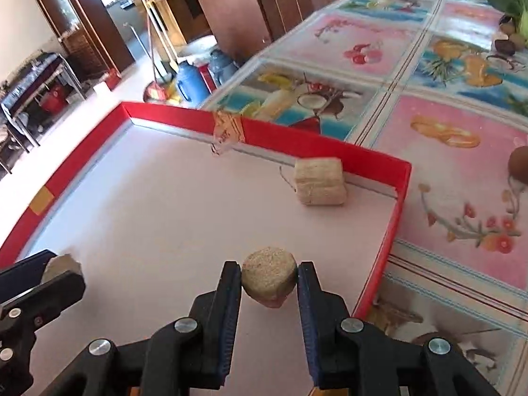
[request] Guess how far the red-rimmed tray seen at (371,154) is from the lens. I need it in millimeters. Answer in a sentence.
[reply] The distance from the camera to the red-rimmed tray seen at (371,154) comes out to 145 mm.
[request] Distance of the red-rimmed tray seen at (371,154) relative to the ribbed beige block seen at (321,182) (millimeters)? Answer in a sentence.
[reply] Measured point to point, the ribbed beige block seen at (321,182) and the red-rimmed tray seen at (371,154) are 31 mm apart.
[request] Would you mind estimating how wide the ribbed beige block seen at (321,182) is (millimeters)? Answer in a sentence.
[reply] Side to side, the width of the ribbed beige block seen at (321,182) is about 27 mm.
